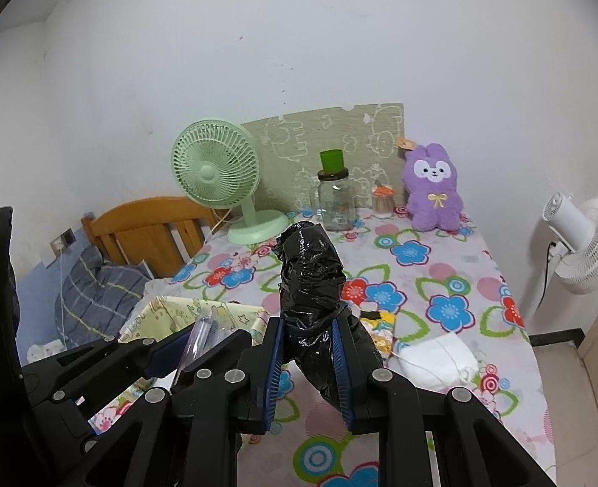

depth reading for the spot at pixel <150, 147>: 30.7 in.
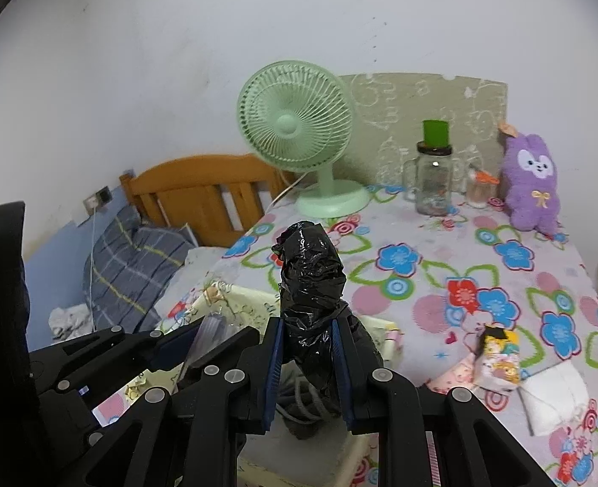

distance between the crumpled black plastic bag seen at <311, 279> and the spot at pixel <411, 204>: 19.2 in.
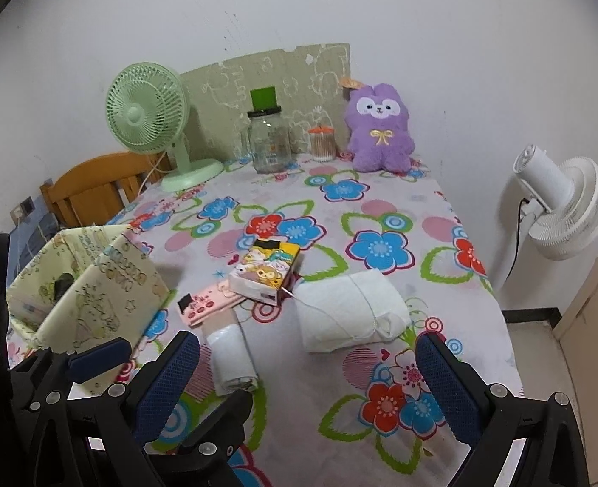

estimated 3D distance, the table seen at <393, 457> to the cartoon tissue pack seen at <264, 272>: 7.4 in.
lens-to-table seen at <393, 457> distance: 4.7 in.
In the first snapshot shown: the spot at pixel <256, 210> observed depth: 32.1 in.
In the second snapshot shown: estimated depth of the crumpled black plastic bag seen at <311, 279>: 4.6 in.
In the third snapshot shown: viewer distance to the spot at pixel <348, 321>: 7.4 in.
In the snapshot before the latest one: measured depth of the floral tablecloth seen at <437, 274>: 13.6 in.
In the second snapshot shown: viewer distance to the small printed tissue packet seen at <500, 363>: 7.1 in.
